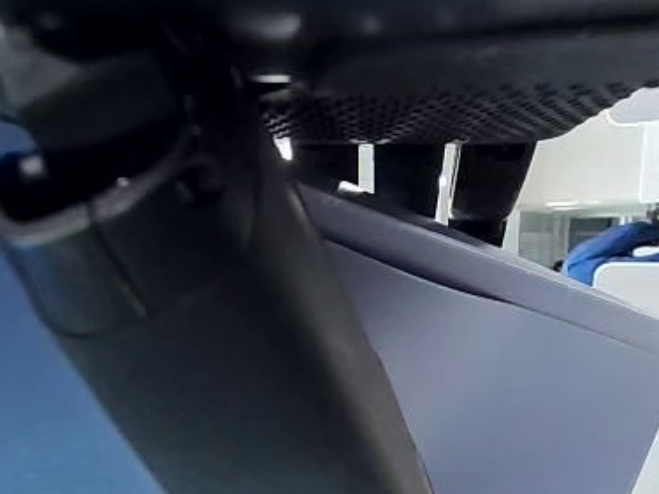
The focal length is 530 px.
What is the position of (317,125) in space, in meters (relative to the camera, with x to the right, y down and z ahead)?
(-0.002, -0.017, 0.075)

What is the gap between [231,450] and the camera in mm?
66

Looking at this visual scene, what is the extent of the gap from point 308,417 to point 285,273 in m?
0.019

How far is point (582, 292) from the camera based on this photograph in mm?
133

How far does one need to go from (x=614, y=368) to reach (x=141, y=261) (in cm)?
13.9

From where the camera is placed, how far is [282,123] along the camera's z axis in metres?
0.073

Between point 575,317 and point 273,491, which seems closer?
point 273,491

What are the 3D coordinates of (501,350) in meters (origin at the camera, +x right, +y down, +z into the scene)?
(0.041, 0.024, 0.123)

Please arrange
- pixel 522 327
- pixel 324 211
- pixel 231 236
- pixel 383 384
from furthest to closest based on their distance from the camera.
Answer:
pixel 522 327, pixel 324 211, pixel 383 384, pixel 231 236

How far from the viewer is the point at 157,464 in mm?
68

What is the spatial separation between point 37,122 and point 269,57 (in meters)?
0.023

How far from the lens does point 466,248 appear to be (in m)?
0.114

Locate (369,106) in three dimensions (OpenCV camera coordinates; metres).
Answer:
(0.005, -0.018, 0.068)

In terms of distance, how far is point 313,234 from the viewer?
0.069 meters

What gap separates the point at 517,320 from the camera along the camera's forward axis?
12.3 cm

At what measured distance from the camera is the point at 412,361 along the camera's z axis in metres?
0.110

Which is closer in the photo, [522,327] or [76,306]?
[76,306]

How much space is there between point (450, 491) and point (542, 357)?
40 millimetres

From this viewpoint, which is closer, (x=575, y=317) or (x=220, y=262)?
(x=220, y=262)

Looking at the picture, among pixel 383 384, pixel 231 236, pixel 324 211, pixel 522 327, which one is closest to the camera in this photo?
pixel 231 236

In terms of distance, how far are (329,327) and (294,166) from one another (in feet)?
0.133

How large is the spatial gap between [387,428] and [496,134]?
4.7cm

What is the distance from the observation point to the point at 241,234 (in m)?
0.056
